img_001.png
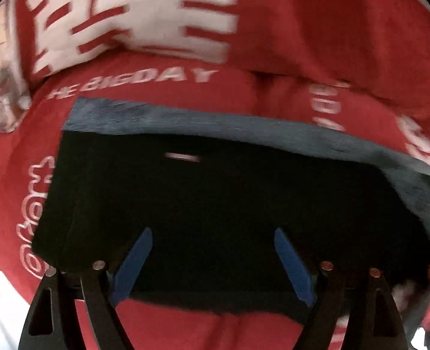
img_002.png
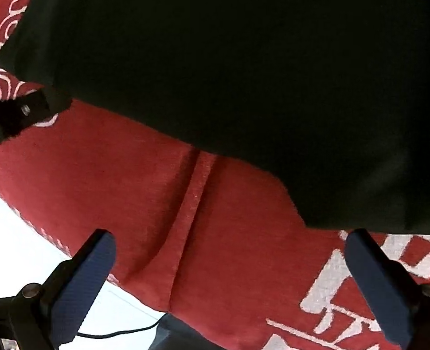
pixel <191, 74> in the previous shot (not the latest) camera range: 8.6 inches.
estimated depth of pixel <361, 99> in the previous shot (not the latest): 8.2 inches.
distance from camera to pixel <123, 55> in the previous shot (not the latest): 8.9 inches.
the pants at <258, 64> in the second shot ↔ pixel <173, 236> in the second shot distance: 5.5 inches.
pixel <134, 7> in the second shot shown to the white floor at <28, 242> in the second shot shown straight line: 50.1 inches.
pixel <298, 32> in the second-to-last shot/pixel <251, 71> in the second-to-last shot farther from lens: Pixel <251, 71> in the second-to-last shot.
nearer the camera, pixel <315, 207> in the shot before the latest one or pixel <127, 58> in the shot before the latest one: Pixel <315, 207> in the shot before the latest one.
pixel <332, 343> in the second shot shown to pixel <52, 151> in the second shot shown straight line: 11.5 inches.
